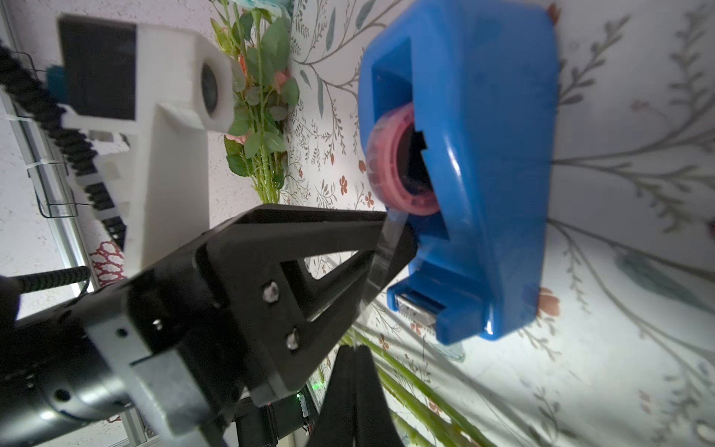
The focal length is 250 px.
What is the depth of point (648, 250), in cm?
7.4
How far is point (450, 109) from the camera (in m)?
0.072
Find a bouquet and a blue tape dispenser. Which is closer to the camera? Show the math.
Bouquet: pixel (251, 33), depth ≈ 30.7 cm
Blue tape dispenser: pixel (460, 67), depth ≈ 7.0 cm
Comparison: 7.0 < 30.7
Closer: blue tape dispenser
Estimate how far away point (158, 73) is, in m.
0.084
